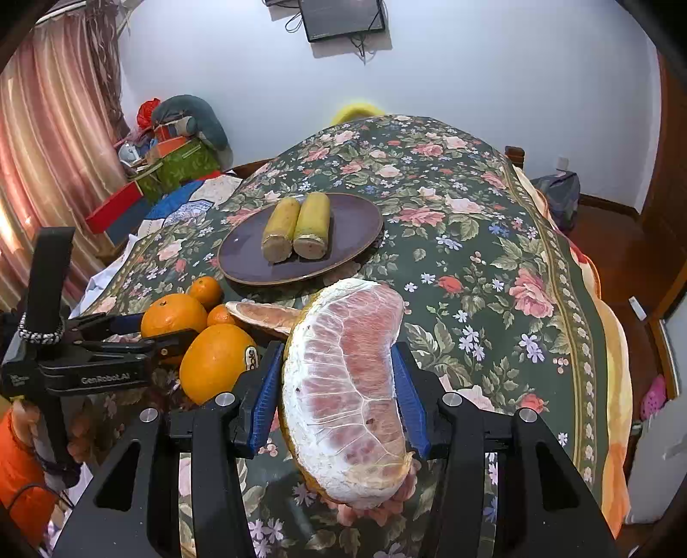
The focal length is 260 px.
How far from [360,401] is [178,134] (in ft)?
6.040

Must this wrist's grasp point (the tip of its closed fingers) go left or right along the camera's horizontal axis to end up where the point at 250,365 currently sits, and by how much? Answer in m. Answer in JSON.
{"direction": "left", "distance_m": 0.054}

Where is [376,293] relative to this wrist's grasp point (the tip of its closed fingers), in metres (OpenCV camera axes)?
(0.019, -0.032, 0.003)

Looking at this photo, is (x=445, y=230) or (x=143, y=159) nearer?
(x=445, y=230)

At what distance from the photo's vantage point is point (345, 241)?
278mm

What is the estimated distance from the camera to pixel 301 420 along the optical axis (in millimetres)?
82

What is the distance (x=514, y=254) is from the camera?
239 mm

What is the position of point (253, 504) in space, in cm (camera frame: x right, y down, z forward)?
(-4.8, 12.8, 11.0)

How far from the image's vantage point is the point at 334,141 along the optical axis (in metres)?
0.559

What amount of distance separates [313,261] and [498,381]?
0.667 ft

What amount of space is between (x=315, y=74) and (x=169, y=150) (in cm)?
94.4

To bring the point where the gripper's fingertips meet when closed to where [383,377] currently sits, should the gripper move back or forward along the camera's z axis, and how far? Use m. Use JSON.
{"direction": "back", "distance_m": 0.026}

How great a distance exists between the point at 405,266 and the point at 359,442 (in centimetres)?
18.3

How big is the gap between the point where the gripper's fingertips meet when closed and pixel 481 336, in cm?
12.4

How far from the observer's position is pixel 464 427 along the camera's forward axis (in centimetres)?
6.2

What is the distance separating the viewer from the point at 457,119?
1.109 metres

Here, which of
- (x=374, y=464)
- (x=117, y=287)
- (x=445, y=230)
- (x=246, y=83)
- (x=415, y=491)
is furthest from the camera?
(x=246, y=83)

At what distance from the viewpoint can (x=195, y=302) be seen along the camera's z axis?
0.687ft

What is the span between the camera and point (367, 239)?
0.255 metres

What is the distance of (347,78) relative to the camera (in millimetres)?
1090

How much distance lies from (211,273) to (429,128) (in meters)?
0.564

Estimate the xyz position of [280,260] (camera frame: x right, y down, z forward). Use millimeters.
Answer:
(-58, -25, 275)

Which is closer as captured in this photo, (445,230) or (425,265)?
(425,265)

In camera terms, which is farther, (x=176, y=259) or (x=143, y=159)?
(x=143, y=159)

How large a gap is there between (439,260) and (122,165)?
199.6cm

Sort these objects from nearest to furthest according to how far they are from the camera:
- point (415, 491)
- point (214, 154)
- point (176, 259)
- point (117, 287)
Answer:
point (415, 491) → point (176, 259) → point (117, 287) → point (214, 154)

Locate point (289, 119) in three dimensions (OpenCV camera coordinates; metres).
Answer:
(-0.273, -0.971, 1.327)
